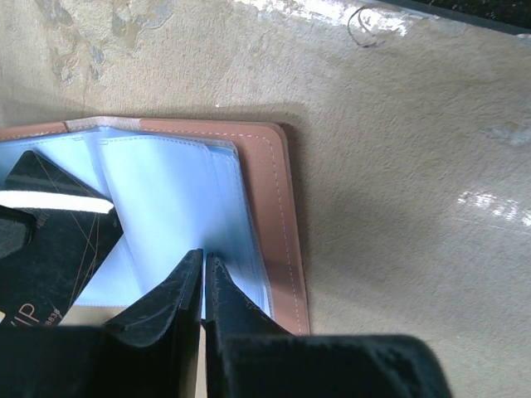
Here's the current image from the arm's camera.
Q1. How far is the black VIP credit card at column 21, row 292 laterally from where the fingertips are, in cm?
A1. 8 centimeters to the left

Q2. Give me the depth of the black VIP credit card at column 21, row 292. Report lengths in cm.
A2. 16 centimeters

